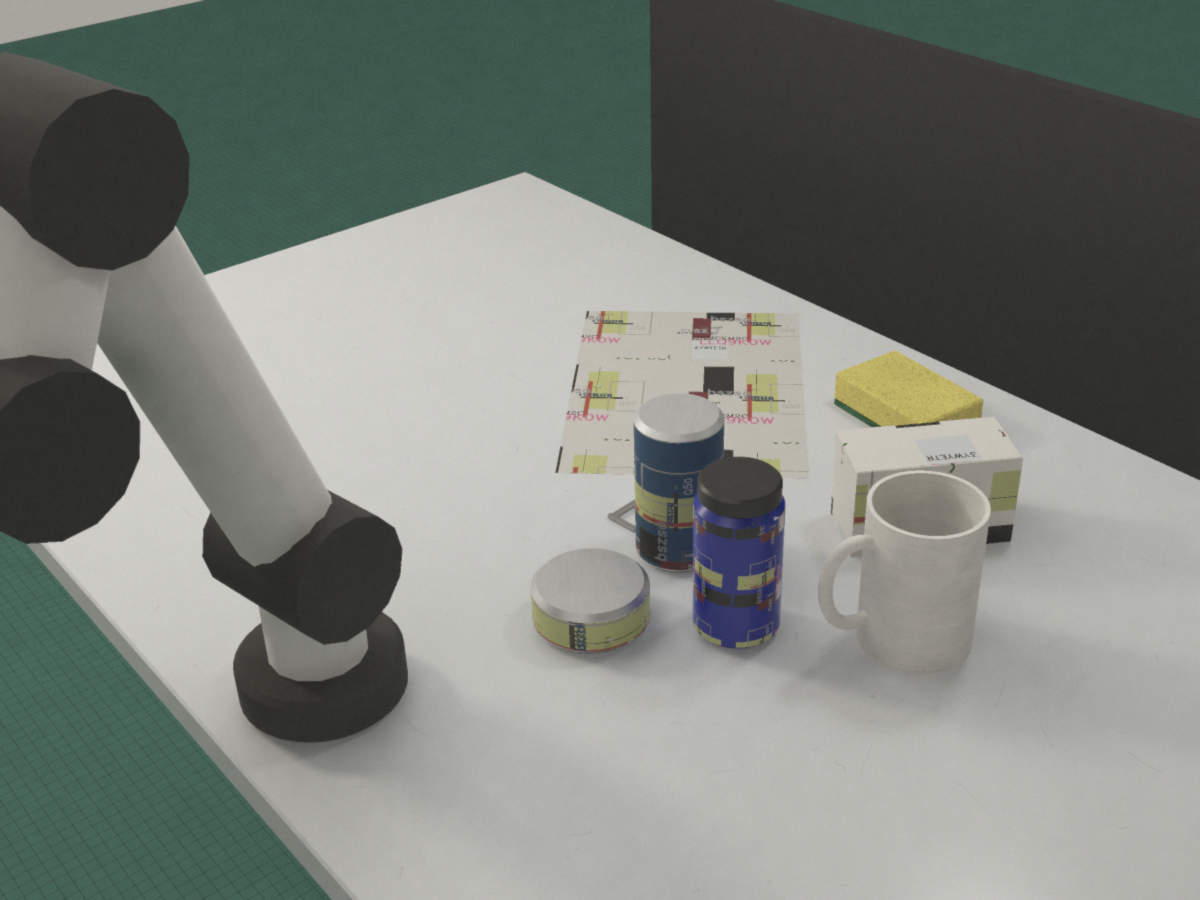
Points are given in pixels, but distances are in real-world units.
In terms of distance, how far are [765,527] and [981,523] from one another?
14.0 cm

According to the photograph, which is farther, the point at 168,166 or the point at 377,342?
the point at 377,342

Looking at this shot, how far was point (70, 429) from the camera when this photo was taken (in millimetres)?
701

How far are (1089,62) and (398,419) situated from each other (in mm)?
3836

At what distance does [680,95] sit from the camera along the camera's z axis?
186.1 cm

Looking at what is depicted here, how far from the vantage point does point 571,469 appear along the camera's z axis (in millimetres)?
1244

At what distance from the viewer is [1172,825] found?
2.933ft

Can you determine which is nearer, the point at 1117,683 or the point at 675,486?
the point at 1117,683

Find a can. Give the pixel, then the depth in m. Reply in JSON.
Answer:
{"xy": [671, 474], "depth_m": 1.069}

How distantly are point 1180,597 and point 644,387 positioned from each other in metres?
0.499

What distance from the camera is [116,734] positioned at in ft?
7.034

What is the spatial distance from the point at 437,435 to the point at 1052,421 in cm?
53.3

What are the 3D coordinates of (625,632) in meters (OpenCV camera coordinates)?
(0.018, 0.127, 1.038)

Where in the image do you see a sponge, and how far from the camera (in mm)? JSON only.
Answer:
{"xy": [901, 393], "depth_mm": 1271}

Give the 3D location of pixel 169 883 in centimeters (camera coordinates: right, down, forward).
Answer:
(-55.1, 55.5, 190.6)

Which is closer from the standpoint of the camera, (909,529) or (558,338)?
(909,529)

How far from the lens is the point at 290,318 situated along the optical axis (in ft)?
4.905

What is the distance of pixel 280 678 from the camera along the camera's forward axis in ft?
3.204

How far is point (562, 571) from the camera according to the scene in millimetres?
1067
